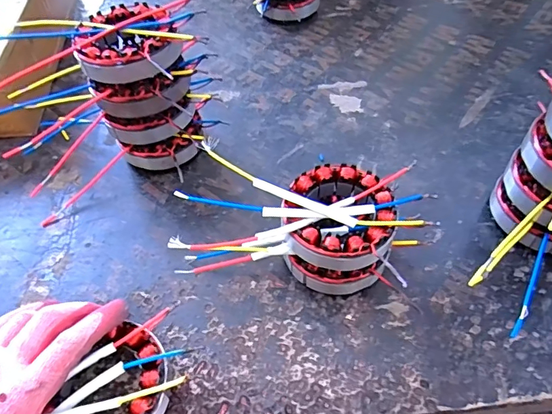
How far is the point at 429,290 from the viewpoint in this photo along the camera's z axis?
35.7 cm

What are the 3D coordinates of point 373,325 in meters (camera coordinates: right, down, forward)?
(0.075, 0.091, 0.340)

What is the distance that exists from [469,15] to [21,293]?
622 mm

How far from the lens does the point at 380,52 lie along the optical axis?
0.556 meters

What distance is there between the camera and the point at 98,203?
423 mm

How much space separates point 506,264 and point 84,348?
1.085 feet

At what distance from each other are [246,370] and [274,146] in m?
0.231

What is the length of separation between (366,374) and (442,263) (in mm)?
117

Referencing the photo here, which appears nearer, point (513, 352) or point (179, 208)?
point (513, 352)

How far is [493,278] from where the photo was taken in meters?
0.361

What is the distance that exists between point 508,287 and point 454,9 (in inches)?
16.76

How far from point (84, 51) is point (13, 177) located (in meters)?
0.175

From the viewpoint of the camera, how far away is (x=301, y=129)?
47.7 centimetres

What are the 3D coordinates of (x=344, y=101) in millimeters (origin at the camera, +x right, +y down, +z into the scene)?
(79, -120, 501)

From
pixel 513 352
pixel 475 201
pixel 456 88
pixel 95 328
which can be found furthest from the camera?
pixel 456 88

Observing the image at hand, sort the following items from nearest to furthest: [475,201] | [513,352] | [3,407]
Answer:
1. [3,407]
2. [513,352]
3. [475,201]

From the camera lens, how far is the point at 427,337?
0.333 meters

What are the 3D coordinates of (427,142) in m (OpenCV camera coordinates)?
(0.157, -0.067, 0.455)

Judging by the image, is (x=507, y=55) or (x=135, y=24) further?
(x=507, y=55)

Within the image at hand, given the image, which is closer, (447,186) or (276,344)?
(276,344)

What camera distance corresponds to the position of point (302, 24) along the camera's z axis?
59.5cm

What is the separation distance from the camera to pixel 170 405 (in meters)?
0.311

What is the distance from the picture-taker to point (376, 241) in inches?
12.22
